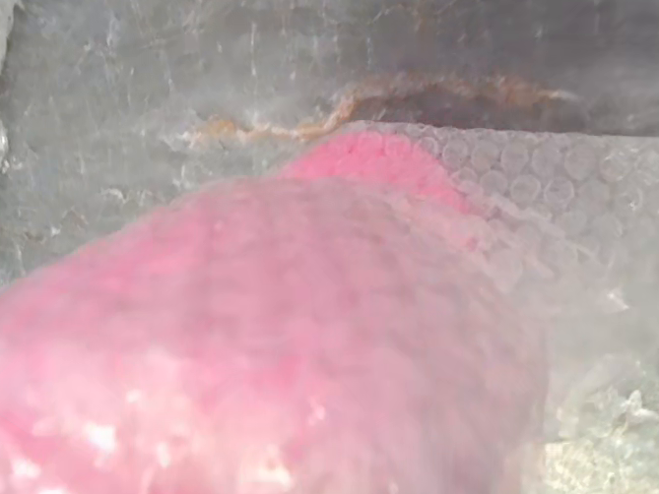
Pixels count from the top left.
Operator: Camera-to-spot at pixel [146, 140] range? No need to be exact. Write numbers in words.
Robot: Thirty-three centimetres
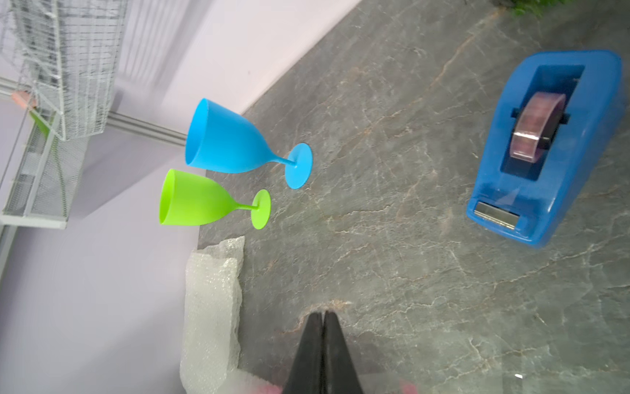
Operator: Camera-to-blue tape dispenser near [543, 151] range? No need to be exact. Write numbers in words.
Robot: Fifteen centimetres
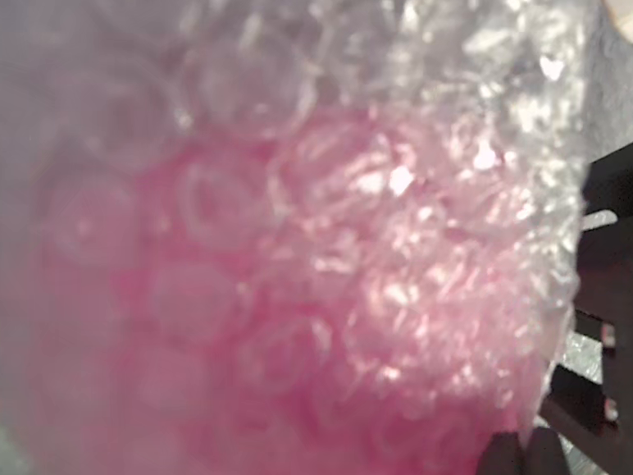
Operator: Camera-to-spot at pixel [450, 454] range? No need to be exact. Write numbers in words.
Robot: Nine centimetres
